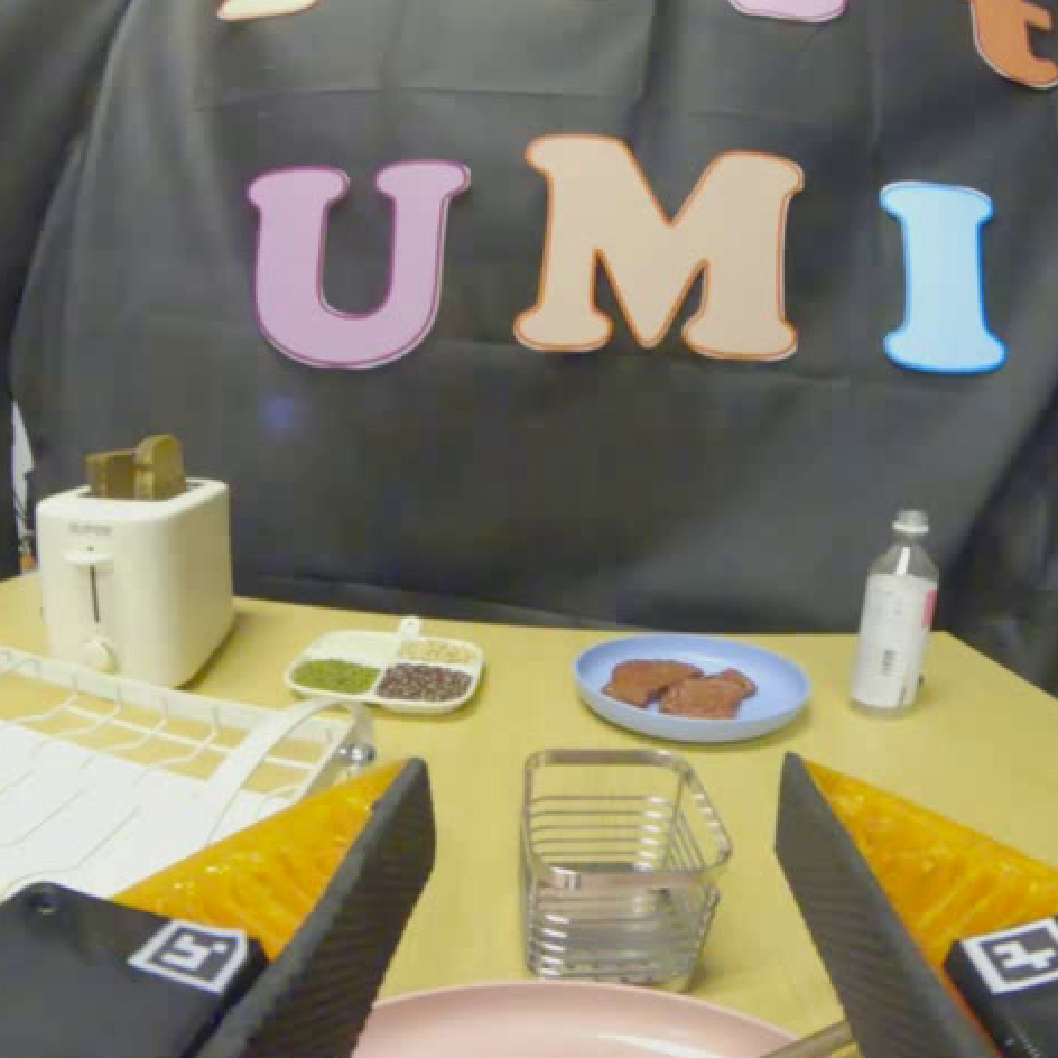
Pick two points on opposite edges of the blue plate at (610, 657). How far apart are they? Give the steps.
Physical size ≈ 20.1 cm
Opposite edges: (579, 689), (810, 689)
Apparent size = 810 − 579 = 231 px
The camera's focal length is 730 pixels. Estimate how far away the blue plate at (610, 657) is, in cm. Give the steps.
Depth = focal length × physical size / apparent size = 730 × 20.1 / 231 = 63.5 cm
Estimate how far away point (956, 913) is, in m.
0.082
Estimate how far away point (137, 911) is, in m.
0.065
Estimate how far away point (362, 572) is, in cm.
90.0
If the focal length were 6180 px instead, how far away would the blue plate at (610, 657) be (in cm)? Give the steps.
Depth = focal length × physical size / apparent size = 6180 × 20.1 / 231 = 537.7 cm
